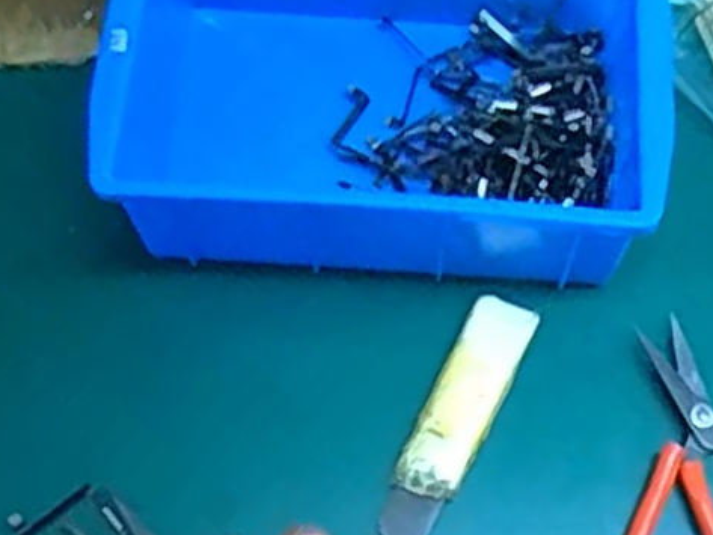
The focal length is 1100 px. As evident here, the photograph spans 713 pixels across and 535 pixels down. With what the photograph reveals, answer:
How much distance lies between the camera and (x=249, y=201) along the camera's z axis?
387mm

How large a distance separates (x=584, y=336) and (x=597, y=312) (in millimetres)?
12

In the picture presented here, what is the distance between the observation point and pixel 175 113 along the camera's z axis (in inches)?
16.24

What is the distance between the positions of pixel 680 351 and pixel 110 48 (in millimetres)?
235

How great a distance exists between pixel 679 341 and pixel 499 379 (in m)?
0.070

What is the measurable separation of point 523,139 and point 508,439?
116mm

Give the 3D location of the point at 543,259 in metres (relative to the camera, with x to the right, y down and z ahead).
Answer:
(0.070, -0.003, 0.409)

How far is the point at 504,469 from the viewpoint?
39.1 centimetres

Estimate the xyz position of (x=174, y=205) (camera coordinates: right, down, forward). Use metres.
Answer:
(-0.064, -0.022, 0.394)

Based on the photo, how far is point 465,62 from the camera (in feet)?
1.533

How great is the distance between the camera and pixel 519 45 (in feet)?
1.511

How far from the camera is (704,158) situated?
0.440m

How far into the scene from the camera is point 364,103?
45.8cm

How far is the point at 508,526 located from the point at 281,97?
0.191m

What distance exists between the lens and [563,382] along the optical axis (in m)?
0.404

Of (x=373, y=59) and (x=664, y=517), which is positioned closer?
(x=664, y=517)

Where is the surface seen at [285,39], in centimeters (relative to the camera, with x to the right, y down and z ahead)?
(-2.9, -9.3, 45.7)

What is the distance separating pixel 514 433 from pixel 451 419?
0.078 feet

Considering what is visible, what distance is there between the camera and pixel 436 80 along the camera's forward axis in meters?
0.462
